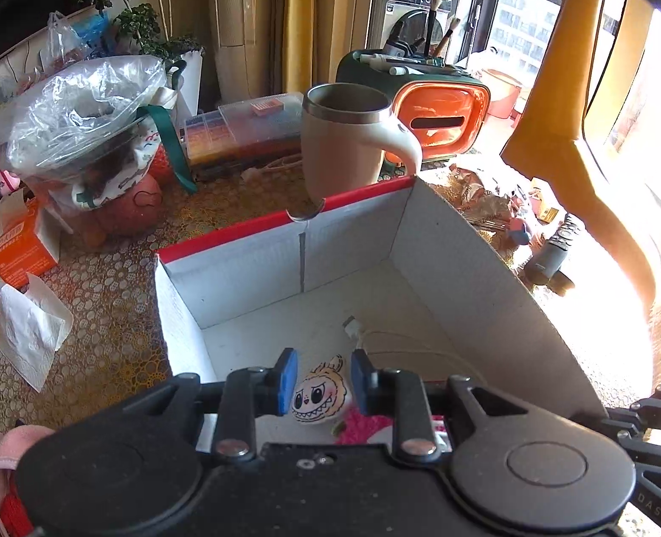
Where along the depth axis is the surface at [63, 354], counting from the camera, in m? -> Roughly 0.226 m.
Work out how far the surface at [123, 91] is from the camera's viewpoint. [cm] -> Roughly 23.0 cm.
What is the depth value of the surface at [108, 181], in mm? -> Roughly 261 mm.
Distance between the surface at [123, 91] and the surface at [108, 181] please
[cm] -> Roughly 9.6 cm.
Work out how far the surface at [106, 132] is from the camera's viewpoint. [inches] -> Roughly 8.5 in.
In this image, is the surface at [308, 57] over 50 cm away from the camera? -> Yes.
